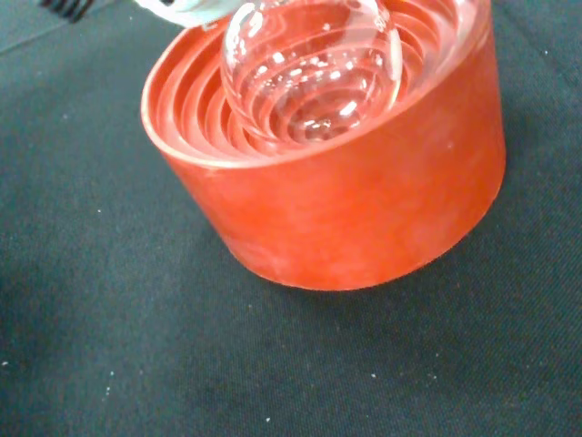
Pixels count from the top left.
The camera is 0.122 meters above the table.
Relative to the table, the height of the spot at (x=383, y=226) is 0.021 meters.
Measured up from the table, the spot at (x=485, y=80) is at 0.037 meters.
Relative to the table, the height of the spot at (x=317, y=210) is 0.033 meters.
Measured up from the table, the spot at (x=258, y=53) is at 0.048 meters.
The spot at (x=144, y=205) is 0.000 meters above the table.
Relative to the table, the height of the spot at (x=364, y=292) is 0.000 meters.
